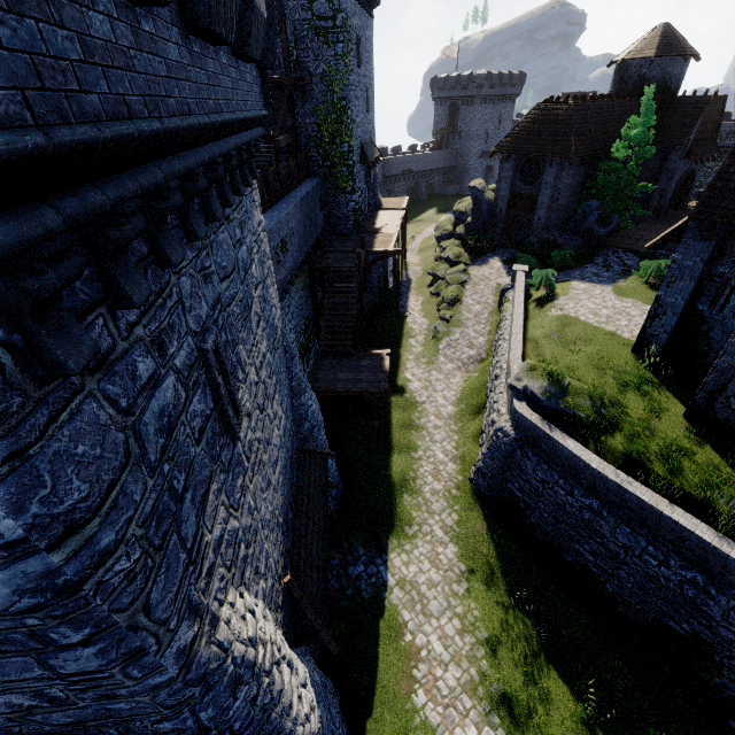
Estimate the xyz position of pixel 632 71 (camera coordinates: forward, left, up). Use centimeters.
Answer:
(3138, -2260, 2525)

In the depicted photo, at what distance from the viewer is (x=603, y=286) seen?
22.5 metres

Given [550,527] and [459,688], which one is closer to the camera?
[459,688]

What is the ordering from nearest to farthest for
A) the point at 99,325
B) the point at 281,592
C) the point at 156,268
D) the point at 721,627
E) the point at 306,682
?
the point at 99,325 < the point at 156,268 < the point at 306,682 < the point at 281,592 < the point at 721,627

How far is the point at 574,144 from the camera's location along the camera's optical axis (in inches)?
1038

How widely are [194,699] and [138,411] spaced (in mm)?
3653

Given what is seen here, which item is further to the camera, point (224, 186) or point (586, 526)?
point (586, 526)

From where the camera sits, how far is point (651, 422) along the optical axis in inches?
513

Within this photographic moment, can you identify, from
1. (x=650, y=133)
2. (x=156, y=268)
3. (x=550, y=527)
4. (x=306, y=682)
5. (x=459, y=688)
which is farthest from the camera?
(x=650, y=133)

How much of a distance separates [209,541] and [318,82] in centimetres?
2677

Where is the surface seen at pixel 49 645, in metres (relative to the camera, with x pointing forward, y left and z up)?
(2.97, 2.57, -2.25)

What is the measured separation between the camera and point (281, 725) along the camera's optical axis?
6.21m

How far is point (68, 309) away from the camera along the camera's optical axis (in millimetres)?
2490

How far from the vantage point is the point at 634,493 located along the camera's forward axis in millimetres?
10828

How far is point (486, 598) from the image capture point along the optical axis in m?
13.1

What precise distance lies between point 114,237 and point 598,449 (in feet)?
45.5

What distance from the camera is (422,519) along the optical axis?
15625mm

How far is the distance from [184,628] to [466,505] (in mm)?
13686

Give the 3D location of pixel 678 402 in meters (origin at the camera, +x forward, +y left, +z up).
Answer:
(13.74, -11.62, -1.31)

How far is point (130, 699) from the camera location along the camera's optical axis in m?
3.86

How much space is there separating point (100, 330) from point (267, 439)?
5.81 m

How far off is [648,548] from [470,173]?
67.7 meters
